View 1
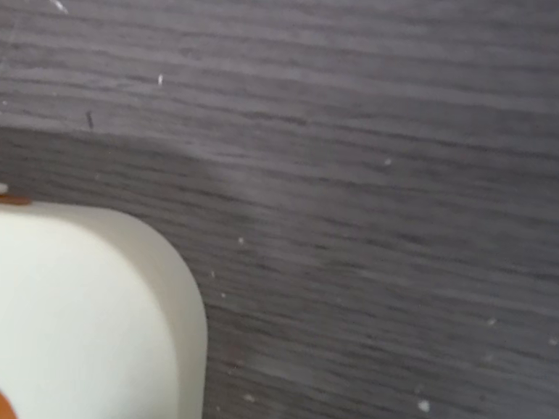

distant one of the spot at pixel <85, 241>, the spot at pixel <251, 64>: The spot at pixel <251, 64>.
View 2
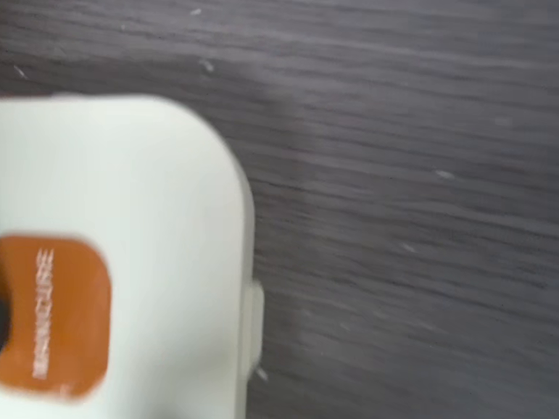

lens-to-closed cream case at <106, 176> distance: 0.111 m.
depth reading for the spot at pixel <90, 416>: 0.110 m.
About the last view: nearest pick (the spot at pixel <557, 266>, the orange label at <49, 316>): The orange label at <49, 316>.
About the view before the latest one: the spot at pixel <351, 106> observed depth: 0.102 m.
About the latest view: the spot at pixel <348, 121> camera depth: 0.135 m.
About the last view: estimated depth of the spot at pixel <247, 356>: 0.118 m.
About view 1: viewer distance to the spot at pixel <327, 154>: 0.103 m.
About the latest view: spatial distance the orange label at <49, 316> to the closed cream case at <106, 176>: 0.035 m.
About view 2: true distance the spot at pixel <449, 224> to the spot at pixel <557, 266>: 0.025 m.
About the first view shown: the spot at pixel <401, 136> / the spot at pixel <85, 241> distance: 0.063 m.
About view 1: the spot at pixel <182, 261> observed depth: 0.107 m.
